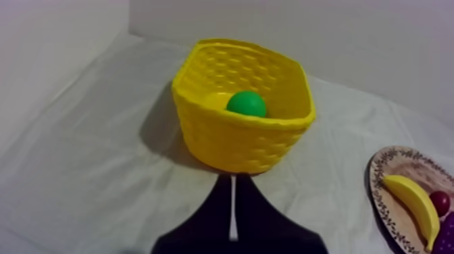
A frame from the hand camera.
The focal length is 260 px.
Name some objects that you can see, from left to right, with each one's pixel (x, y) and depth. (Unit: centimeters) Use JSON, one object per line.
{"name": "yellow basket", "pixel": [215, 69], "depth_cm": 49.2}
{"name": "green ball", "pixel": [250, 103], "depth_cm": 42.4}
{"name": "yellow banana", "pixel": [405, 189], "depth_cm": 36.7}
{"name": "round patterned plate", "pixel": [410, 163], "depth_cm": 46.6}
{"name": "small red fruit", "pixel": [440, 200], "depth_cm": 34.3}

